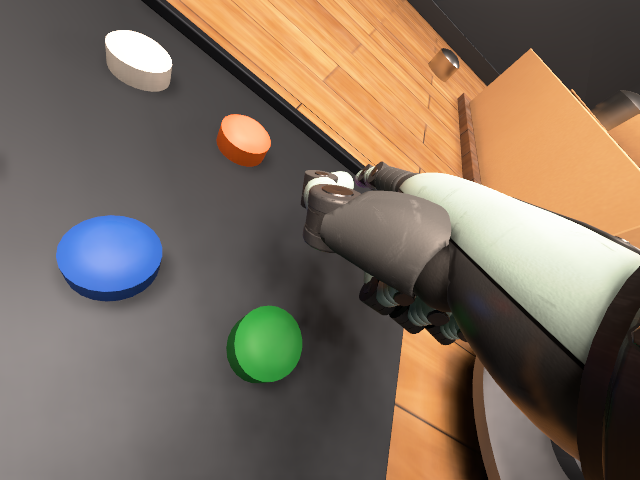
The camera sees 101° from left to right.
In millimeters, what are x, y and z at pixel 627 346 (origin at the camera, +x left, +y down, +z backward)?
(-39, 14, -34)

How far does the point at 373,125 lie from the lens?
47.0 cm

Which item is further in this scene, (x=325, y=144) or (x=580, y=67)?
(x=580, y=67)

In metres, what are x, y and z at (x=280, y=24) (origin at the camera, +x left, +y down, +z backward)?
(0.068, -0.370, -0.454)

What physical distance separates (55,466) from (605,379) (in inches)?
6.55

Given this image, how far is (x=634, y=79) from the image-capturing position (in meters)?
1.316

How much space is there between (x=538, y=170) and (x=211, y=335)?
0.545 m

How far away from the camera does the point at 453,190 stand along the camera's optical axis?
85 mm

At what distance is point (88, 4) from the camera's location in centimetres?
20.5

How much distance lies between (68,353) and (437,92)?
0.982 meters

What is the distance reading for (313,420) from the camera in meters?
0.156

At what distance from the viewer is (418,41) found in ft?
3.305

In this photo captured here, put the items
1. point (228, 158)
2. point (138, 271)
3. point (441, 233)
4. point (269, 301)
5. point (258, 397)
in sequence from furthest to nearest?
point (228, 158) > point (269, 301) > point (258, 397) > point (138, 271) > point (441, 233)

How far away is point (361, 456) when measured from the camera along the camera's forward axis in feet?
0.528

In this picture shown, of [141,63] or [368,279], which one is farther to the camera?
[141,63]

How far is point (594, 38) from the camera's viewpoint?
126.3cm

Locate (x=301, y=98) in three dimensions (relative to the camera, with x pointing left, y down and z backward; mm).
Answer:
(27, -205, -383)

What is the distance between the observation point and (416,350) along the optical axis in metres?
0.280

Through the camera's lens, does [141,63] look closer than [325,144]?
Yes

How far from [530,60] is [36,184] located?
3.236 ft

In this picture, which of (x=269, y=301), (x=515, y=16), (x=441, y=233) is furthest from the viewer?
(x=515, y=16)

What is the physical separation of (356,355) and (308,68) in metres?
0.443

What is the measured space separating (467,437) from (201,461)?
10.41 inches
